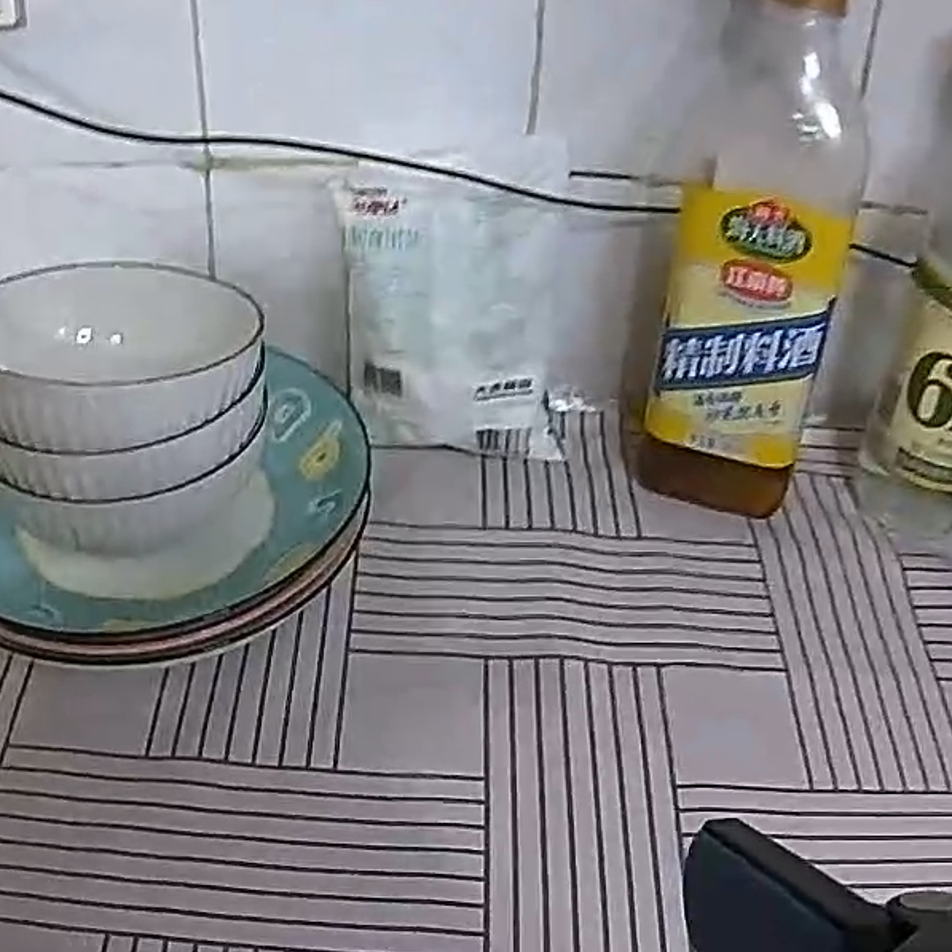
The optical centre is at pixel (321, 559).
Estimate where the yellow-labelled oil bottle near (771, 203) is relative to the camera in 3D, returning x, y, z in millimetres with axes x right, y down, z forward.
[181, -147, 440]
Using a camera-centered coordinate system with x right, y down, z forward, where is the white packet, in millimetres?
[56, -130, 507]
